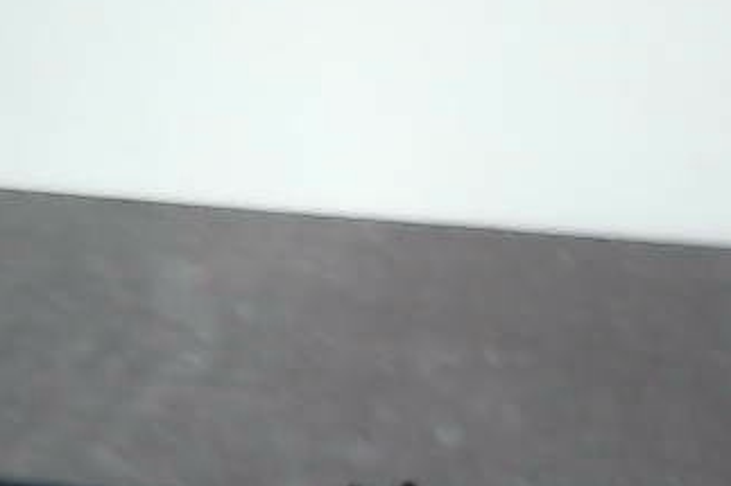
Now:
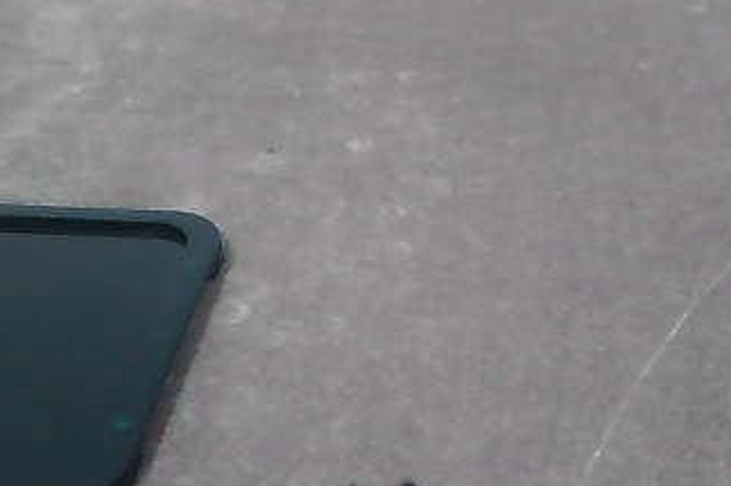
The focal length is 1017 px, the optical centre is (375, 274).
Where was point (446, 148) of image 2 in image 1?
[529, 443]
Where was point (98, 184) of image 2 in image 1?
[210, 468]
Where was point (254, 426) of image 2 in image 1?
out of view
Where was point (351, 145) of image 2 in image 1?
[442, 437]
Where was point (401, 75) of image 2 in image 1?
[489, 357]
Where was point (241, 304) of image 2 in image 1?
out of view
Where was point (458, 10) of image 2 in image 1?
[544, 283]
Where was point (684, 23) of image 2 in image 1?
out of view
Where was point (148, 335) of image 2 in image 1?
out of view
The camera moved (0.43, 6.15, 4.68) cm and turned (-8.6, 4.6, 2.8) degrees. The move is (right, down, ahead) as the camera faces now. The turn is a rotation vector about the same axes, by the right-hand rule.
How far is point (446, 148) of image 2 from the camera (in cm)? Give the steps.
Match in image 1: (529, 443)
Lens distortion: small
Corrected for the turn = (529, 443) rotated by (8.6, -4.6, -2.8) degrees = (449, 282)
Parallax in y = 282 - 148 = 134 px
Pixels from centre = 282 - 274 = 8 px
Depth = (focal length × move down - pixels from centre × move ahead) / parallax = (1017 × 6.15 - 8 × 4.68) / 134 = (6254.55 - 37.44) / 134 = 6217.11 / 134 = 46.4 cm
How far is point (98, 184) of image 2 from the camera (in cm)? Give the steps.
Match in image 1: (210, 468)
Lens distortion: small
Corrected for the turn = (210, 468) rotated by (8.6, -4.6, -2.8) degrees = (135, 325)
Parallax in y = 325 - 184 = 141 px
Pixels from centre = 325 - 274 = 51 px
Depth = (focal length × move down - pixels from centre × move ahead) / parallax = (1017 × 6.15 - 51 × 4.68) / 141 = (6254.55 - 238.68) / 141 = 6015.87 / 141 = 42.7 cm
